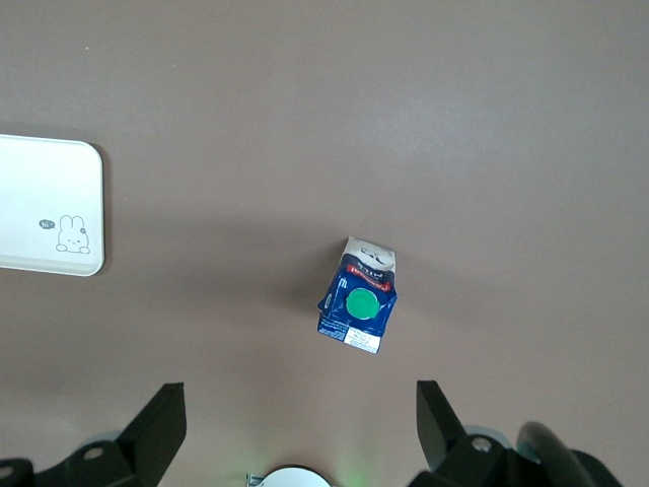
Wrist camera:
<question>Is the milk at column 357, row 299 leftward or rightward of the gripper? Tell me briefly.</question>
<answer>For the milk at column 357, row 299, it's right.</answer>
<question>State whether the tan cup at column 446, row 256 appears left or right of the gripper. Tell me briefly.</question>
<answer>I can't see the tan cup here.</answer>
